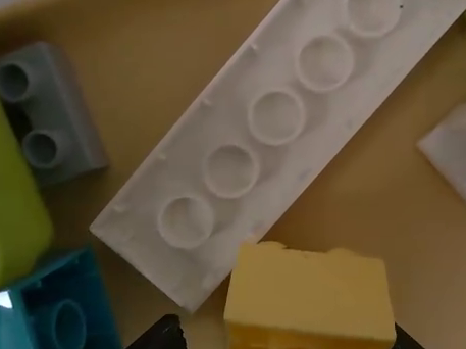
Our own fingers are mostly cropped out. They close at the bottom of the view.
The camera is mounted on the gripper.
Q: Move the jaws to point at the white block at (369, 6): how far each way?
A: Right 2.1 centimeters and up 7.1 centimeters
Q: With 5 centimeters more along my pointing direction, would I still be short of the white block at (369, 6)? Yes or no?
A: No
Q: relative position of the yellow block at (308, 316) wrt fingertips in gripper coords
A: Right 0.6 centimeters, up 2.1 centimeters and back 1.5 centimeters
